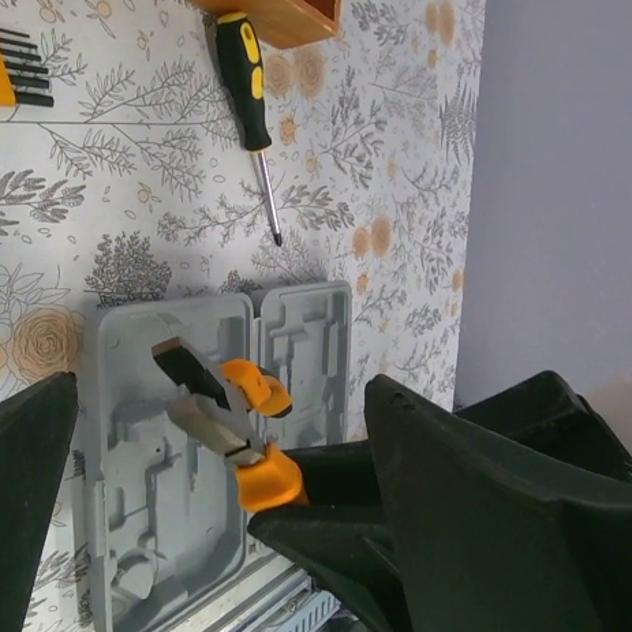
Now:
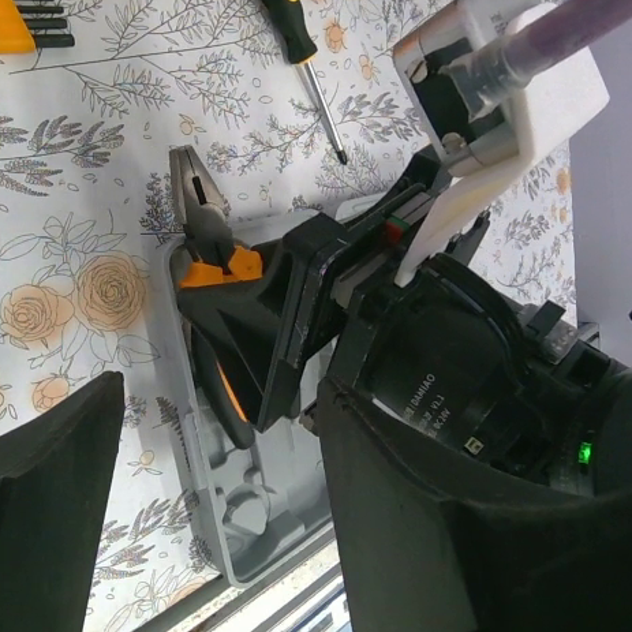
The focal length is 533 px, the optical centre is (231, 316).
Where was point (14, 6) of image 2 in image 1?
[1, 60]
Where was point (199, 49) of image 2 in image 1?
[167, 125]
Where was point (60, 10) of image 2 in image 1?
[44, 70]
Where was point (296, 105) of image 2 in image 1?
[245, 188]
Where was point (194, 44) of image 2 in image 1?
[163, 119]
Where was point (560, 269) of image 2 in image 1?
[445, 357]
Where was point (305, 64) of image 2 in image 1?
[258, 153]
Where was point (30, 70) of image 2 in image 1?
[5, 122]
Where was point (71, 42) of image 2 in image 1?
[50, 103]
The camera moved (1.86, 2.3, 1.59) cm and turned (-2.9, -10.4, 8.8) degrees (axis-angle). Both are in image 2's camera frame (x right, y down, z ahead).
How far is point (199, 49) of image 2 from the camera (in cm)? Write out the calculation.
Match in image 1: (167, 125)
Lens distortion: small
With the camera's turn undone = (167, 125) rotated by (2.9, 10.4, -8.8) degrees = (233, 101)
Disparity in y = 101 - 49 = 52 px
Pixels from centre = 101 - 316 = -215 px
Depth = (focal length * move down - pixels from centre * move ahead) / disparity = (533 * 2.3 - (-215) * 1.59) / 52 = (1225.9 - (-341.85)) / 52 = 1567.75 / 52 = 30.1 cm
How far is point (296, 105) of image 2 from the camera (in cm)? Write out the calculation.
Match in image 1: (245, 188)
Lens distortion: small
With the camera's turn undone = (245, 188) rotated by (2.9, 10.4, -8.8) degrees = (321, 148)
Disparity in y = 148 - 105 = 43 px
Pixels from centre = 148 - 316 = -168 px
Depth = (focal length * move down - pixels from centre * move ahead) / disparity = (533 * 2.3 - (-168) * 1.59) / 43 = (1225.9 - (-267.12)) / 43 = 1493.02 / 43 = 34.7 cm
